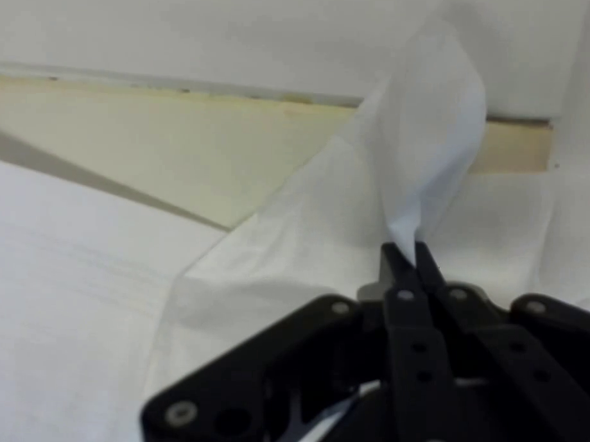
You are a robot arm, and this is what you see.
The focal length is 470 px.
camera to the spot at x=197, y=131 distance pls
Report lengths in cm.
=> Roughly 19.1 cm.
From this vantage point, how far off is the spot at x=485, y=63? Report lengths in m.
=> 0.167 m.
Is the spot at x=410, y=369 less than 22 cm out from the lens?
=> yes
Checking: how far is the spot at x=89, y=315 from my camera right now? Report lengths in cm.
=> Roughly 21.3 cm.
